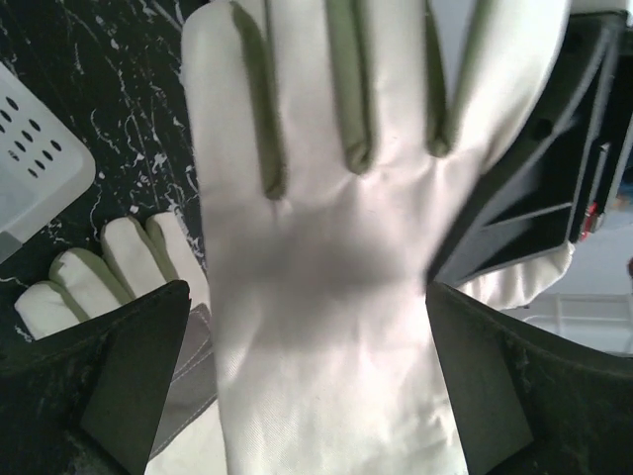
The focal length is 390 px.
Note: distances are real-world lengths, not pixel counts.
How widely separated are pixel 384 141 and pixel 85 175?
0.587 ft

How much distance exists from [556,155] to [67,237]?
314 mm

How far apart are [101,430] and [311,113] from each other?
114 millimetres

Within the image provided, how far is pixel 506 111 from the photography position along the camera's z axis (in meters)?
0.148

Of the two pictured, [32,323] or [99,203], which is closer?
[32,323]

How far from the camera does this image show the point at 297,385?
0.531 ft

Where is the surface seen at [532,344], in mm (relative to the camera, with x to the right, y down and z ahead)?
(49, 23, 84)

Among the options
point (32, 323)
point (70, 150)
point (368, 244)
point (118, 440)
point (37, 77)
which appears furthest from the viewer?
point (37, 77)

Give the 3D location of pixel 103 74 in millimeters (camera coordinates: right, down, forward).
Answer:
(-178, -144, 332)

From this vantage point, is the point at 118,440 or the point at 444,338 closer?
the point at 118,440

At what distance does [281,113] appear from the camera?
13.9 centimetres

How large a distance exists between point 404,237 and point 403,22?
0.252ft

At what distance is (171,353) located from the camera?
13.2cm

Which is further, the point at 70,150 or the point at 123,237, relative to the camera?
the point at 123,237

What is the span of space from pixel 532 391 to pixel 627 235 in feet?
2.361

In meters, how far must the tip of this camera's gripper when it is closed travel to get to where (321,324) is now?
0.019

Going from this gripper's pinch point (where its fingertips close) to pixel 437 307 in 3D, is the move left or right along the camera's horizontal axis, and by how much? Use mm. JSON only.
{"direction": "right", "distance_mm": 47}

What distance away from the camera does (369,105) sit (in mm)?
138

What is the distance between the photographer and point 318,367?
16.2cm

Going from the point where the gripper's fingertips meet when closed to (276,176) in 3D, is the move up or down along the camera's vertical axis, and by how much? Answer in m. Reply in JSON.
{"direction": "up", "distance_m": 0.043}

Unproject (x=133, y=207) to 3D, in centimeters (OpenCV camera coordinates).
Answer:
(-14.9, -2.9, 32.8)

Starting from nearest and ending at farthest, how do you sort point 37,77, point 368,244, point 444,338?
1. point 444,338
2. point 368,244
3. point 37,77

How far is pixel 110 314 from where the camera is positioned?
0.107 metres

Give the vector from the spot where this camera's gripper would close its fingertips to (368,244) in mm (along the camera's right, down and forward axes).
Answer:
(24, -17, 3)

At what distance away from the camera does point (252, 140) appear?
0.471 feet

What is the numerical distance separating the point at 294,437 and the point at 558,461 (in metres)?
0.117

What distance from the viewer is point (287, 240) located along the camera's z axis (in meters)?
0.151
